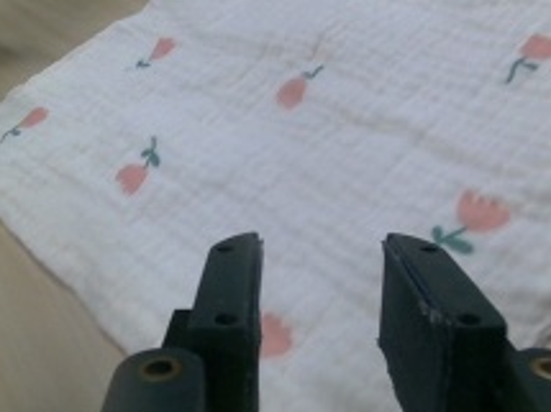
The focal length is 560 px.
Tell me if point (165, 354) is beyond 0.1 m from the camera.
No
From where this photo was taken, how far away is point (495, 318) in meters? Tell me briefly.
That's 0.07 m.
From where this photo was taken, how far away is point (321, 216) in meters? Tell me briefly.
Roughly 0.19 m from the viewpoint.
Tell me the distance from the viewpoint to point (62, 177). [meters] Tell me briefly.
About 0.25 m.
Which lies at the greater depth: point (157, 21) or point (442, 72)? Tell me briefly.
It's point (157, 21).
Are the camera and point (239, 62) separated by more than 0.2 m?
Yes
Roughly how far is point (62, 177) from point (321, 216) in the actual scene in meters? Tell me briefly.
Looks like 0.13 m.
